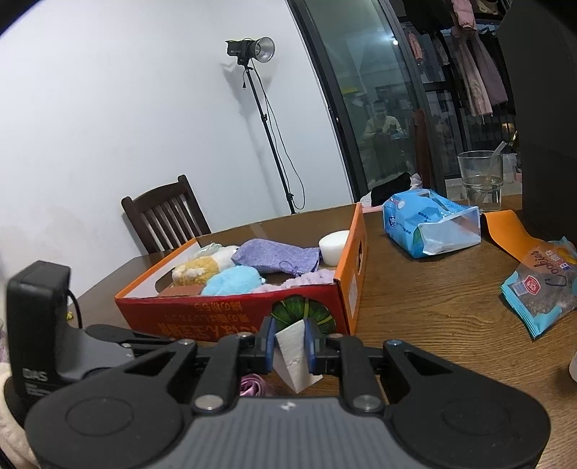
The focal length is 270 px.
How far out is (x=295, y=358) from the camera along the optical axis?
0.139 metres

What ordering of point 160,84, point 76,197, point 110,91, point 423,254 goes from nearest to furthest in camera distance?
point 423,254 → point 76,197 → point 110,91 → point 160,84

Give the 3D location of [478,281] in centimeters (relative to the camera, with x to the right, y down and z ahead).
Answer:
(20.2, 2.2, 23.6)

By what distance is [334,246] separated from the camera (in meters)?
0.365

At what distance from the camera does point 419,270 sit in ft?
0.978

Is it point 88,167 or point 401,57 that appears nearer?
point 88,167

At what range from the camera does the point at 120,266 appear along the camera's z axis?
0.888 meters

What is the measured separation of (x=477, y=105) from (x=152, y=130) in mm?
2843

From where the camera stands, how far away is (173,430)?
0.042m

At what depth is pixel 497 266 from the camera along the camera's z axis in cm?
24.4

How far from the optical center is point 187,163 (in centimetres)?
125.6

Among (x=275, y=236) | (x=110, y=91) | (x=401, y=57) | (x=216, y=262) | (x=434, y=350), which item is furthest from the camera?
(x=401, y=57)

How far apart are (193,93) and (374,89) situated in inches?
46.45

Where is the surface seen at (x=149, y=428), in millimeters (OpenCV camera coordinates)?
(-28, 34, 41)

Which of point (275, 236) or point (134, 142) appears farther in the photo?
point (134, 142)

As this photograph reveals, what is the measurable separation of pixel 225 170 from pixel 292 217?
4.175 ft

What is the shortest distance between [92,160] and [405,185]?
5.045 feet

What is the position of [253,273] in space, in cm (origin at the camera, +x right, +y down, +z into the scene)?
(-4.8, 1.6, 35.6)

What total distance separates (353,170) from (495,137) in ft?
7.173

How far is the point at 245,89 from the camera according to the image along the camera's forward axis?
1608 mm

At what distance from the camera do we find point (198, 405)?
0.053 metres

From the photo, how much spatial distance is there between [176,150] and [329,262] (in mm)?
1164

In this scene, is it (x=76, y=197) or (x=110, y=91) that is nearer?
(x=76, y=197)
